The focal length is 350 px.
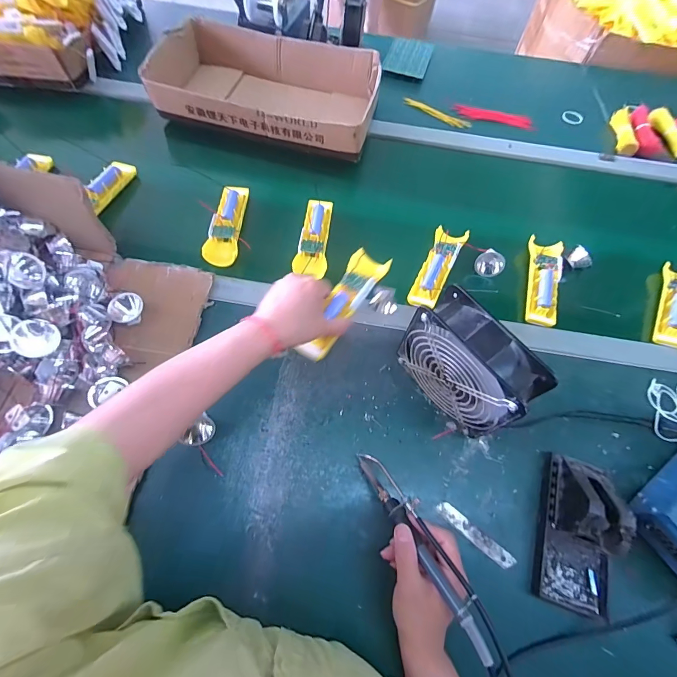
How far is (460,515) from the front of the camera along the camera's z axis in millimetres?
423

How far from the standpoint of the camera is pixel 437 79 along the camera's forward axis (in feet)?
2.742

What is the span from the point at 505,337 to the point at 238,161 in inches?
29.36

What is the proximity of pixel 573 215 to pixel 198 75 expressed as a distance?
3.072 feet

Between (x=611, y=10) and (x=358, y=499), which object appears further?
(x=611, y=10)

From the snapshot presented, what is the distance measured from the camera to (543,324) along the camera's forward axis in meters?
0.532

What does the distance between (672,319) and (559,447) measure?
282mm

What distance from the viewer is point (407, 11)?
1.898 metres

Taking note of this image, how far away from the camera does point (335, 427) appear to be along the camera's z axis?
458mm

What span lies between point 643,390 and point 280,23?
37.37 inches

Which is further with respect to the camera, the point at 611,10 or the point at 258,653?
the point at 611,10

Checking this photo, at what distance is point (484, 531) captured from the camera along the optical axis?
418 mm

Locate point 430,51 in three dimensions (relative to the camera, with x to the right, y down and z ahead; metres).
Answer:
(0.228, -0.707, 0.869)

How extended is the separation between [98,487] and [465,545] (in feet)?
1.254

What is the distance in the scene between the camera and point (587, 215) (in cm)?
87.1

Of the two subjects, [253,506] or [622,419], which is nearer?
[253,506]

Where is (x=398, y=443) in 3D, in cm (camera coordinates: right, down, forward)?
(7.7, 13.5, 45.3)

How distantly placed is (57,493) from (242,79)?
0.848 meters

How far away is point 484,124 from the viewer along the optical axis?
74.8 cm

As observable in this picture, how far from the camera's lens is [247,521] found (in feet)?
1.336

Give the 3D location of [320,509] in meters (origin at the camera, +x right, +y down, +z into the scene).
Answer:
(-0.022, 0.205, 0.421)

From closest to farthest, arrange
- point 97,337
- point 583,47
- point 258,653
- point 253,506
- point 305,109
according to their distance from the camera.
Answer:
1. point 258,653
2. point 253,506
3. point 97,337
4. point 305,109
5. point 583,47

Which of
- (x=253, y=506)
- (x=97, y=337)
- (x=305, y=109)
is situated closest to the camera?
(x=253, y=506)
